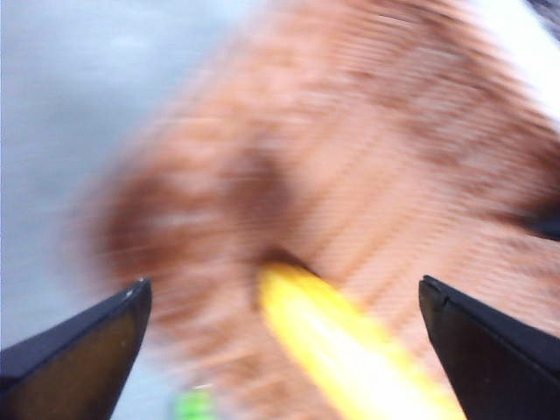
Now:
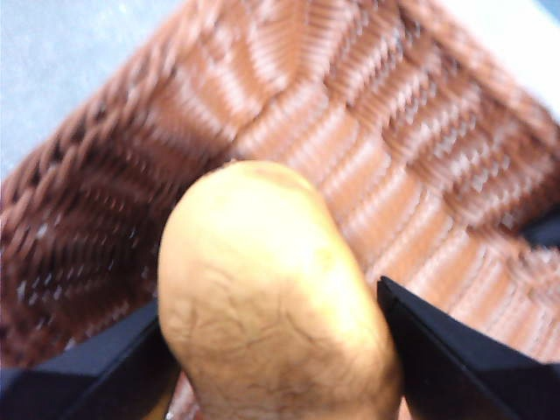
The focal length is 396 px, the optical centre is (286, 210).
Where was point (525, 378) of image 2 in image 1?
on the gripper
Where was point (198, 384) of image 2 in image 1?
moved
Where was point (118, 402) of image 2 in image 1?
on the gripper
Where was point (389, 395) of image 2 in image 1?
moved
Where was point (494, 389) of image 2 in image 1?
on the gripper
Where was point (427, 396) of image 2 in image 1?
on the gripper
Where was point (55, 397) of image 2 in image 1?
on the gripper
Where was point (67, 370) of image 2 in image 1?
on the gripper
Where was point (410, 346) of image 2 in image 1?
on the gripper
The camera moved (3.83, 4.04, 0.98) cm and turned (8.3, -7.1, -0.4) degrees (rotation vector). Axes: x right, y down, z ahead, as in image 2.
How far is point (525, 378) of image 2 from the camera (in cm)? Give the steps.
Match in image 1: it moves with the camera, so can't triangulate
Depth ≈ 6.5 cm
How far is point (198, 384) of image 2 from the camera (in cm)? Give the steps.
Match in image 1: it moved, so can't triangulate
Depth ≈ 8.8 cm
